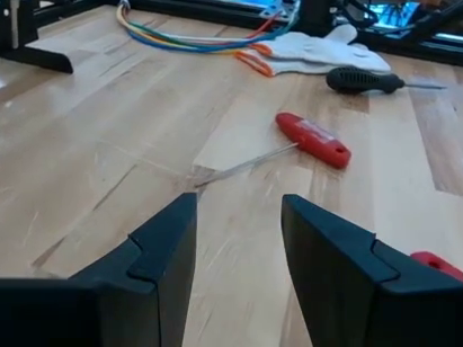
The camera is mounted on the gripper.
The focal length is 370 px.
Do you agree or disagree: the gripper isn't to the right of the slim red tool handle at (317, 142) in the wrist camera image.
Answer:
agree
To close the horizontal gap between the slim red tool handle and the gripper by moving only the slim red tool handle, should it be shifted left or right?
Answer:
left
